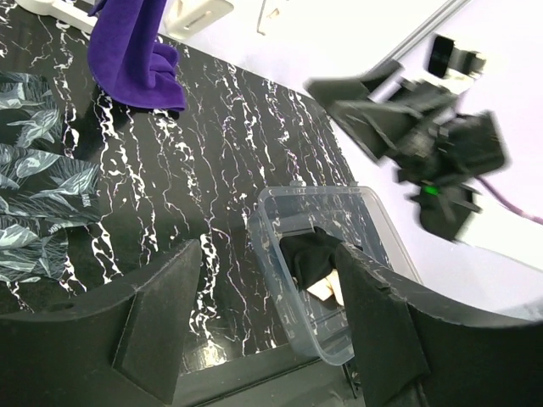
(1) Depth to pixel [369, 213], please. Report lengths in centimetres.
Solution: 87.7 centimetres
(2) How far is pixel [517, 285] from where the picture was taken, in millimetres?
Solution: 759 millimetres
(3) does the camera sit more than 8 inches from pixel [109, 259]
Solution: yes
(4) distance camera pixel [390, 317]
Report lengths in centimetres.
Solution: 8.0 centimetres
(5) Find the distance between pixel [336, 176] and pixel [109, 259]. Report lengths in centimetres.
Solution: 66.8 centimetres
